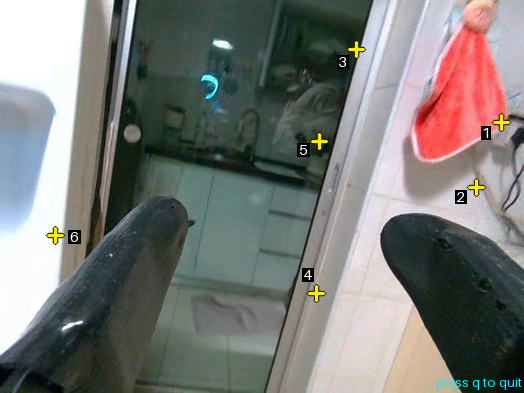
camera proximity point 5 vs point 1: Point 1
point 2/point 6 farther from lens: Point 2
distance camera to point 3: 0.916 meters
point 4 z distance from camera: 0.918 meters
